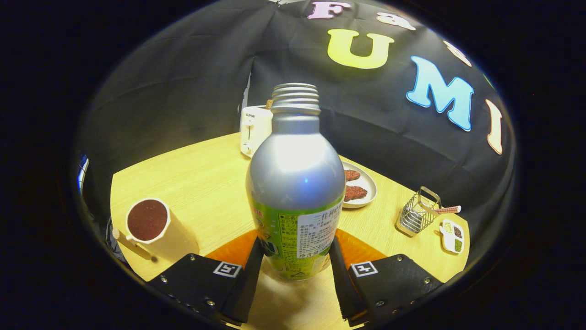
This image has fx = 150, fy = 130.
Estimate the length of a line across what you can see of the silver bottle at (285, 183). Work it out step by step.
True size: about 5.7 cm
Edges: (247, 191), (344, 171)
Size in the image = sqrt((344 - 247)^2 + (191 - 171)^2) = 99 px
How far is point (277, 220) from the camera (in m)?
0.079
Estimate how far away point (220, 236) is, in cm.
22.2
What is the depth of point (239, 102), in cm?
93.2
